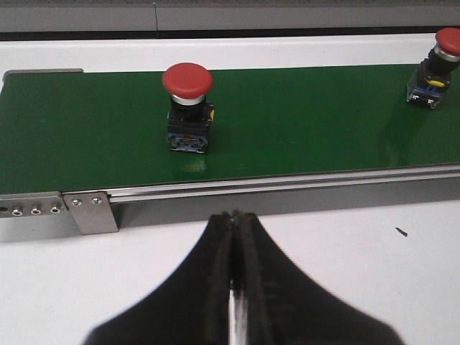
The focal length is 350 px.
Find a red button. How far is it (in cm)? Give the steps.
Pixel: (187, 80)
Edge pixels: (162, 80), (212, 80)
Size in pixels = 212 - 162 = 50 px
Physical size: about 3.7 cm
Distance from the camera = focal length * physical size / size in pixels = 350 * 3.7 / 50 = 25.9 cm
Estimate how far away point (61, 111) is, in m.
0.340
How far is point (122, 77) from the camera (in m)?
0.376
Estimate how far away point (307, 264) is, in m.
0.334
